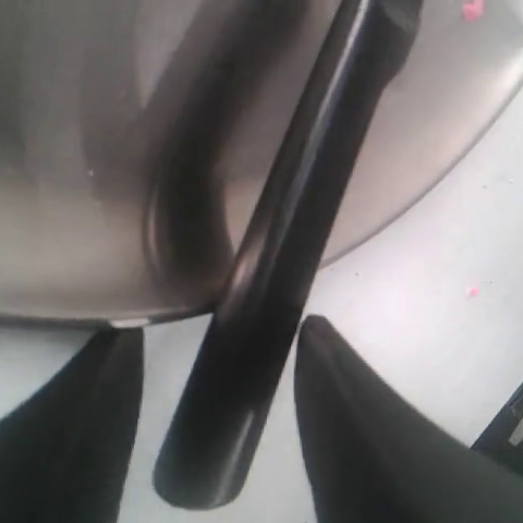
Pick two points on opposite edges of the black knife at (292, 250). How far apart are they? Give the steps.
Real span ≈ 1.7 cm
Edges: (246, 233), (320, 261)
Apparent span = √((320 - 246)² + (261 - 233)²) = 79 px
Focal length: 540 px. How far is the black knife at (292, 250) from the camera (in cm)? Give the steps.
Depth = focal length × real span / apparent span = 540 × 1.7 / 79 = 11.6 cm
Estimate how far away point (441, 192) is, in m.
0.215
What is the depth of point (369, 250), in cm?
19.9
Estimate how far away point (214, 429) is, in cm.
11.3
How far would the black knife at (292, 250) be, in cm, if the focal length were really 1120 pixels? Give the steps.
Depth = focal length × real span / apparent span = 1120 × 1.7 / 79 = 24.1 cm
